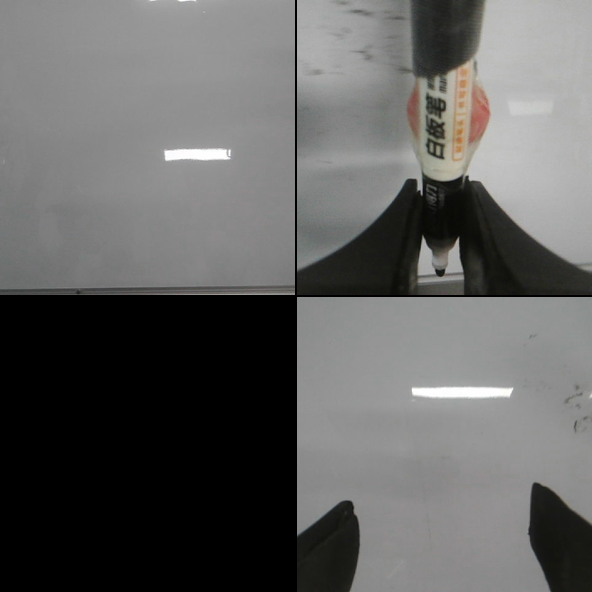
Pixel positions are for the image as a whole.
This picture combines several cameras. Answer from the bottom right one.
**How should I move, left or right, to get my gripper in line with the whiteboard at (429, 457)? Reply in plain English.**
Left.

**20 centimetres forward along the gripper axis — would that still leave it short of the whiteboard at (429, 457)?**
yep

